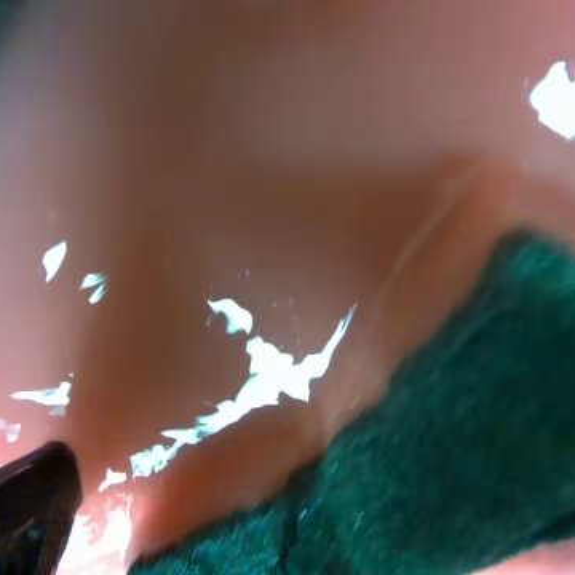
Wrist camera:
offset from gripper axis to the sponge at 553,432	right 3.7 centimetres / up 1.4 centimetres
the sponge at 553,432 camera range	8.4 centimetres
